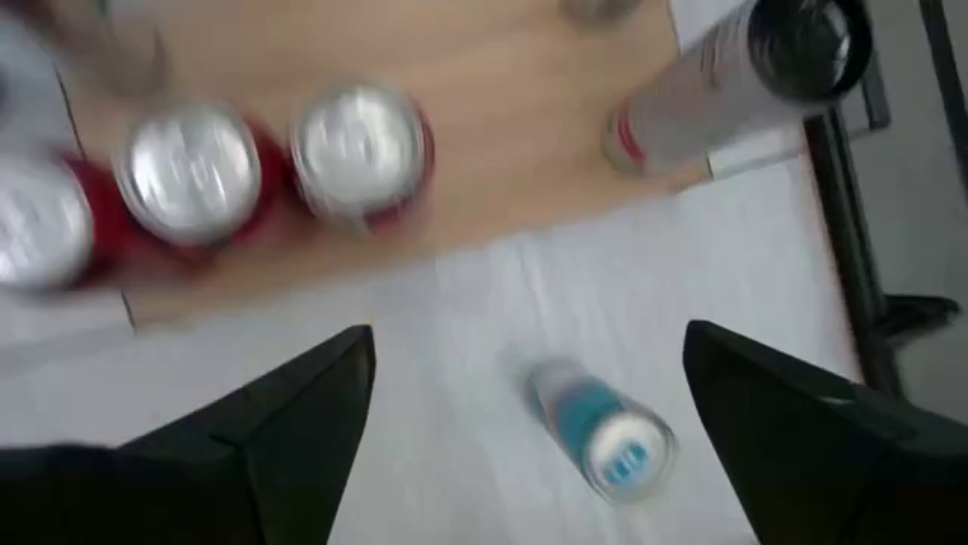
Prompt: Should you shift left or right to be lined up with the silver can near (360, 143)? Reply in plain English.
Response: The silver can near (360, 143)? left.

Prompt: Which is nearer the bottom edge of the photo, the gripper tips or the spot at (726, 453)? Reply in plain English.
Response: The spot at (726, 453) is nearer the bottom of the photo than the gripper tips.

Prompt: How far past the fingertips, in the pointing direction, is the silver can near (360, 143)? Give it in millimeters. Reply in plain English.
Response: 115mm from the fingertips.

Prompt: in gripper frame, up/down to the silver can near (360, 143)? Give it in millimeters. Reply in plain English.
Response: About 34mm up.

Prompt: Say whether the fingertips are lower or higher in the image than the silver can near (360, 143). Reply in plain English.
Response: The fingertips are lower in the image.

